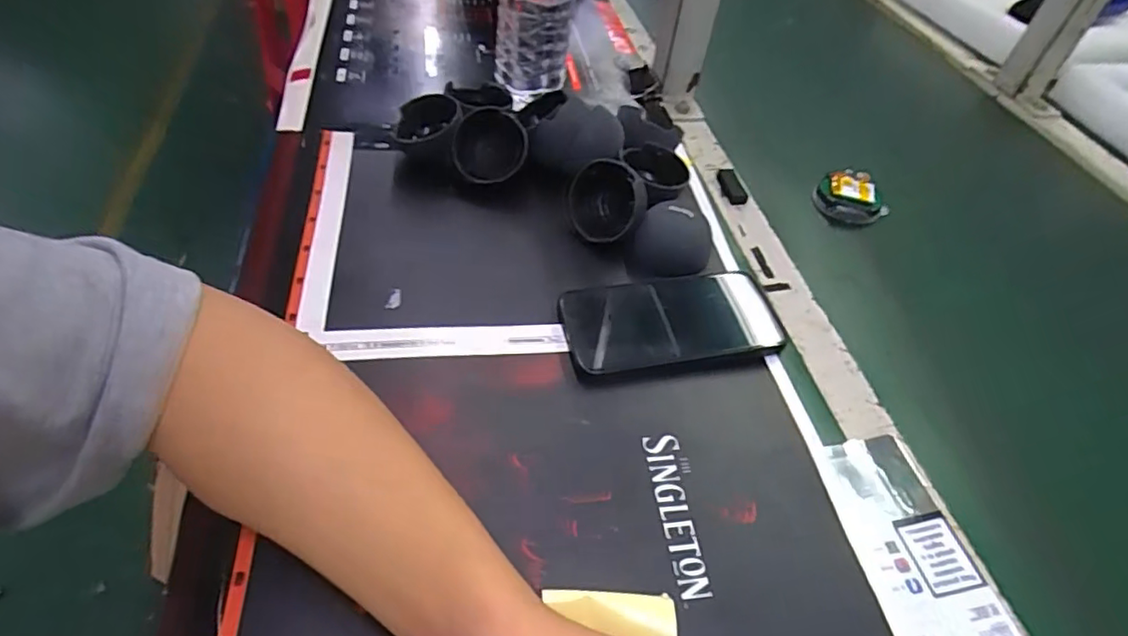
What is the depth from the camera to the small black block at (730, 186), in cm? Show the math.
Edge pixels: (720, 168), (741, 205)
True span parallel to the image plane ≈ 3.7 cm
Span in pixels = √((741 − 720)² + (205 − 168)²) = 43 px
Focal length ≈ 600 px
Distance = focal length × true span ÷ span in pixels = 600 × 3.7 ÷ 43 = 51.6 cm
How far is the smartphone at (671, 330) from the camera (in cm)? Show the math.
Edge pixels: (564, 336), (770, 307)
True span parallel to the image plane ≈ 14.4 cm
Span in pixels = √((770 − 564)² + (336 − 307)²) = 208 px
Distance = focal length × true span ÷ span in pixels = 600 × 14.4 ÷ 208 = 41.5 cm
